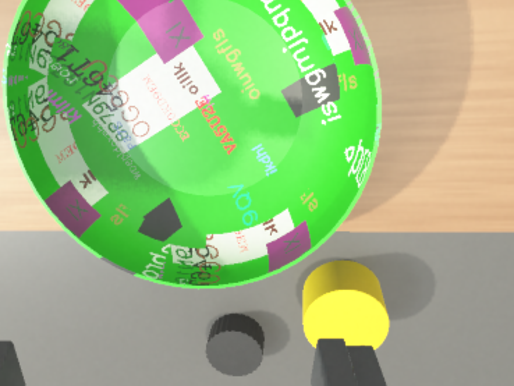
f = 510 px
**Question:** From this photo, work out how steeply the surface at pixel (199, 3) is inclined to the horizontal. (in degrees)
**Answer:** 1

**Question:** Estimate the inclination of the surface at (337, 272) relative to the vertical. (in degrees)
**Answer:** 0

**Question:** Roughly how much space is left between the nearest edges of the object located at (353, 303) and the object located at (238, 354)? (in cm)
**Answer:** 3.5

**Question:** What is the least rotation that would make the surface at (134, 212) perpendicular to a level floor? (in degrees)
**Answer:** 45

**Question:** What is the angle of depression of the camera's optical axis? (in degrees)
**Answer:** 68

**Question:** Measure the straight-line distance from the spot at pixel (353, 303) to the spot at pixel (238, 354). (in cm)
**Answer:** 8.8

